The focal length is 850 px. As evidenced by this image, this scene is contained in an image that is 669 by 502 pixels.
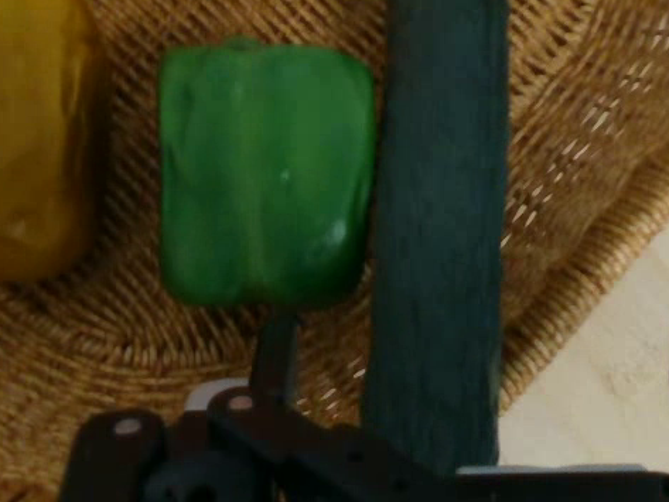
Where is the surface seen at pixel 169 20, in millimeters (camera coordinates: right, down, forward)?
(-59, -82, 306)

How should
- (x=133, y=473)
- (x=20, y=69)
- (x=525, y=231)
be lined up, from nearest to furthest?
(x=133, y=473), (x=20, y=69), (x=525, y=231)

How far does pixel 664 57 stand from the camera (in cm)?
29.6

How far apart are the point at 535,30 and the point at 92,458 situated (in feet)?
0.823

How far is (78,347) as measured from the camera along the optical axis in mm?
288

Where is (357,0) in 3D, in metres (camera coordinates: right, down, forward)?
(0.008, -0.092, 0.314)

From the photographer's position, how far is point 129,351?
29.1 cm

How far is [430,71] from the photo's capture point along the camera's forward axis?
0.806 ft

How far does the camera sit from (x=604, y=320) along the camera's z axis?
1.034 ft

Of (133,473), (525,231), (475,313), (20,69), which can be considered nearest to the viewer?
(133,473)

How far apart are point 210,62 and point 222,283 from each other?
63 mm

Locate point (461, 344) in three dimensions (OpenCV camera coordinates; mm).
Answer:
(33, 24, 224)

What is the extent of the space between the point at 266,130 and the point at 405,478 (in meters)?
0.146

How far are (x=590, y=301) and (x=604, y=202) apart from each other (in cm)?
4.1

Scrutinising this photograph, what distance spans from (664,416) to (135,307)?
19.3cm

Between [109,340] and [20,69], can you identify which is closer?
[20,69]

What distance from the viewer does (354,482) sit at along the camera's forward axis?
111 millimetres

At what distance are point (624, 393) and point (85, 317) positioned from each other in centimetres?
19.3

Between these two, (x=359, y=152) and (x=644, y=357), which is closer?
(x=359, y=152)

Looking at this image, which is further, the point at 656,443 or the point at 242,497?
the point at 656,443

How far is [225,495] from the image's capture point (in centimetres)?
13.3

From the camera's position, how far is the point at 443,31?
9.76 inches

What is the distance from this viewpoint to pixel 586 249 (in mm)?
249
